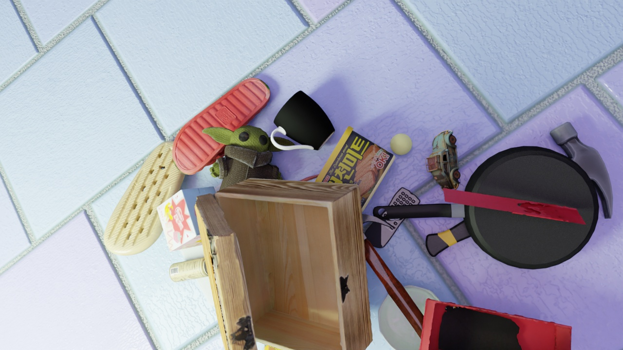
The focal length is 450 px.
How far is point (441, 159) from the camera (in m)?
0.77
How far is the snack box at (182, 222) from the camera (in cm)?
85.0
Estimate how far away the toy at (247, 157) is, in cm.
85.2
